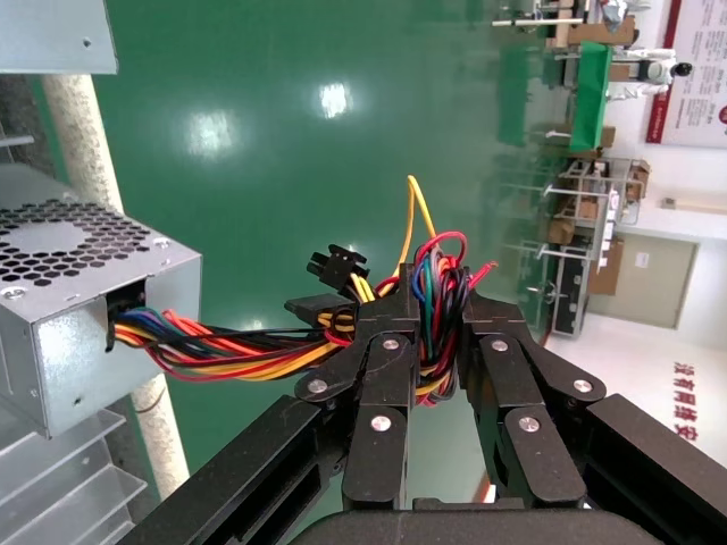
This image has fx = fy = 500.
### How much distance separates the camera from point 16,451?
0.406 meters

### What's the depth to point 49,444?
0.418 meters

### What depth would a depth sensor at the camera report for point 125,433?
0.465 meters

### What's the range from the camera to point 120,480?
0.471 meters

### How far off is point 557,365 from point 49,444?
0.447 meters

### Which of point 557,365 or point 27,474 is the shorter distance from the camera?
point 557,365

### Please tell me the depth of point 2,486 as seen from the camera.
0.387 meters

